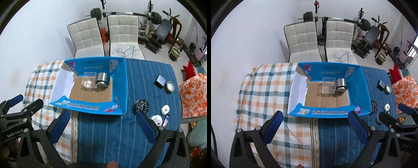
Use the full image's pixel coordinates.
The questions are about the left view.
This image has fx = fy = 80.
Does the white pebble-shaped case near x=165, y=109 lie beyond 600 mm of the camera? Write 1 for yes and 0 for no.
0
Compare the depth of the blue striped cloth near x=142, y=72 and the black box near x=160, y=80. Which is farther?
It's the blue striped cloth.
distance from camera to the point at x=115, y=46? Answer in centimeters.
Somewhere near 93.7 cm.
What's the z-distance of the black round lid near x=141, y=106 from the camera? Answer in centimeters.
That's 32.7 cm.
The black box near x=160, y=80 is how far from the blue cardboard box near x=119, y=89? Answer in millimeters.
Roughly 254 mm.
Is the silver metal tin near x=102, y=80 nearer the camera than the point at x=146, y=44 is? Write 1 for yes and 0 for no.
1
